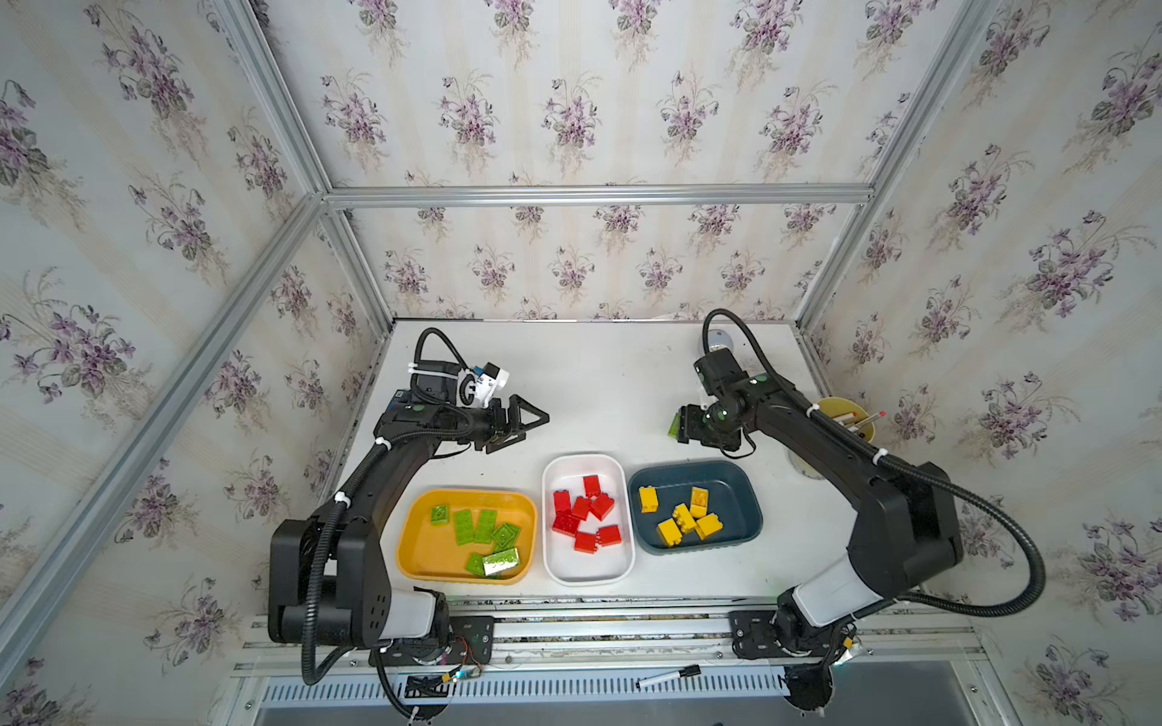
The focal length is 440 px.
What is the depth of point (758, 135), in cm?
93.4
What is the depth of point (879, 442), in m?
0.985
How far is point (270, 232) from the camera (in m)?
0.830
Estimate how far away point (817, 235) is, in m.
1.093
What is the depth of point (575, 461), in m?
0.904
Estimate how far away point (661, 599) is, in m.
0.812
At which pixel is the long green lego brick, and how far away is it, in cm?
(464, 519), 86.6 cm
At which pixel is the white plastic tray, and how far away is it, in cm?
(588, 497), 89.9 cm
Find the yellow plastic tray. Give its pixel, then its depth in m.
(428, 551), 0.833 m
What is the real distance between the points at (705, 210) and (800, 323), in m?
0.469
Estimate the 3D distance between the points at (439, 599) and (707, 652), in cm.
44.8
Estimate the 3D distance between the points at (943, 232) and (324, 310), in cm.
128.1
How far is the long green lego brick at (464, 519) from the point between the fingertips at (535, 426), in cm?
24.8
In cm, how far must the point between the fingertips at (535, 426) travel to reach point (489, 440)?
10.5
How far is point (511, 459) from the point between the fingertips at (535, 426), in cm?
20.4
